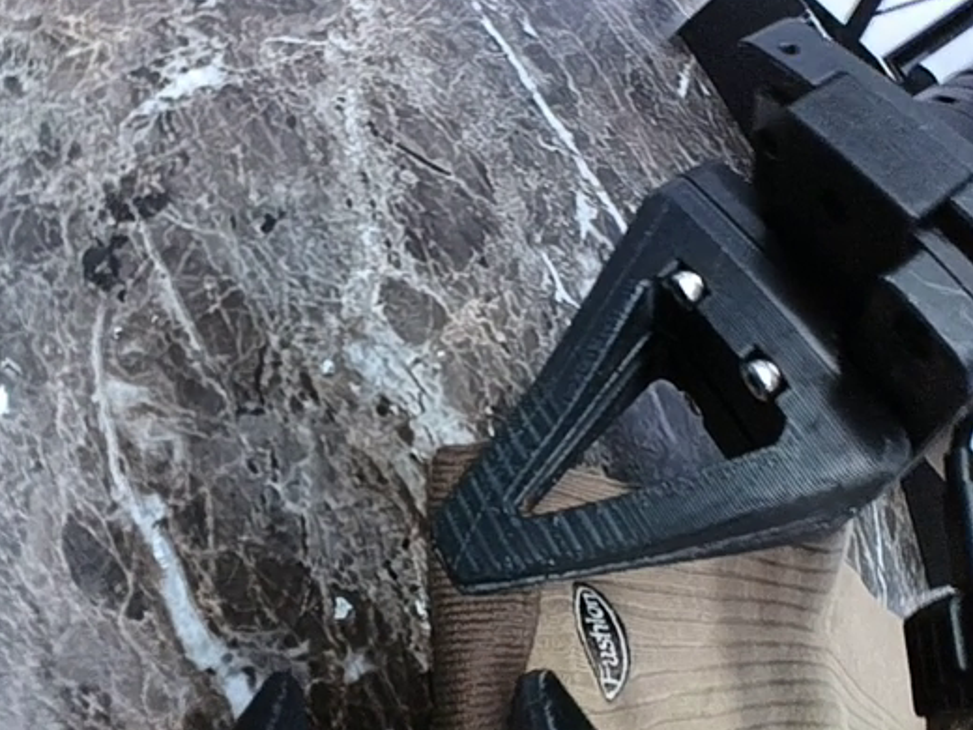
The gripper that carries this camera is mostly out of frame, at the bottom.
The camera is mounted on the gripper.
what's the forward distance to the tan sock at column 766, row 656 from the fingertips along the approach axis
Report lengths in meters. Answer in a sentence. Moving straight along its axis, the tool tip reaches the level of the tan sock at column 766, row 656 after 0.041 m.
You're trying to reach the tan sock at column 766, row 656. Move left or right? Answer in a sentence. With the gripper as reference, the tan sock at column 766, row 656 sits to the right.
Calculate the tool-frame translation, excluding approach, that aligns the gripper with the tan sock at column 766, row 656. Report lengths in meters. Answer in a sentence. To center the tan sock at column 766, row 656 on the tool axis, the gripper moves 0.101 m right and 0.049 m down.
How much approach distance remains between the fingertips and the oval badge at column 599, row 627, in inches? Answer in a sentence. The fingertips would draw level with the oval badge at column 599, row 627 after a forward move of 1.1 in.
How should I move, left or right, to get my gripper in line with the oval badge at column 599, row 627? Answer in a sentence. The oval badge at column 599, row 627 lies to the gripper's right.
